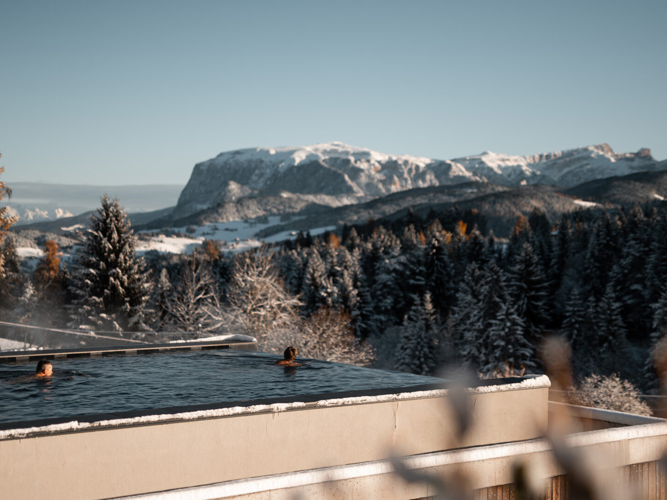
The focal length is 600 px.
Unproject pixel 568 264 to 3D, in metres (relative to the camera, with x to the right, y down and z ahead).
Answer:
(29.58, 1.79, 75.38)

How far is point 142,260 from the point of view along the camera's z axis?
33782 mm

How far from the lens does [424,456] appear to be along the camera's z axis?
18.5 feet

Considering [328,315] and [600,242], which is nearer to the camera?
[328,315]

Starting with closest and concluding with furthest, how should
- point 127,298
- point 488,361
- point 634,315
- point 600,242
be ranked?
point 127,298
point 488,361
point 634,315
point 600,242

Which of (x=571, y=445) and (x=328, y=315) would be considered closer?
(x=571, y=445)

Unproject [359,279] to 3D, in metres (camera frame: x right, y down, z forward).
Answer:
(2.83, 3.31, 65.84)

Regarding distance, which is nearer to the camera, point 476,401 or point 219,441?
point 219,441

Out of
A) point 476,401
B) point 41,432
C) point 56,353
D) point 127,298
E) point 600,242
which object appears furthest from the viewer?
point 600,242

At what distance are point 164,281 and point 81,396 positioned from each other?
44.3m

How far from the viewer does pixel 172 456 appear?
645 centimetres

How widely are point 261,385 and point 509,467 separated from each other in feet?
12.9

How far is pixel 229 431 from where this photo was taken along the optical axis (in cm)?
673

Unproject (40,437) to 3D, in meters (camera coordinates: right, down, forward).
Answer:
(-2.91, 1.86, 5.88)

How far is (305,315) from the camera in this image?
53.4 meters

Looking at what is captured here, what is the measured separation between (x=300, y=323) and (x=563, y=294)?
40213mm

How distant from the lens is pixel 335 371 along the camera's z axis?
36.7 feet

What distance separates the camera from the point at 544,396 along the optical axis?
8.93m

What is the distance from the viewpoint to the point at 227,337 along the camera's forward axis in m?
15.9

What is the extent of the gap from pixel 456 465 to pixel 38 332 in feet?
139

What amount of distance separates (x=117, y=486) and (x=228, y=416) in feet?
4.34

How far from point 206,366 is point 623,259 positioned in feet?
205

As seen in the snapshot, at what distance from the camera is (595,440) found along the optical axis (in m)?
7.32
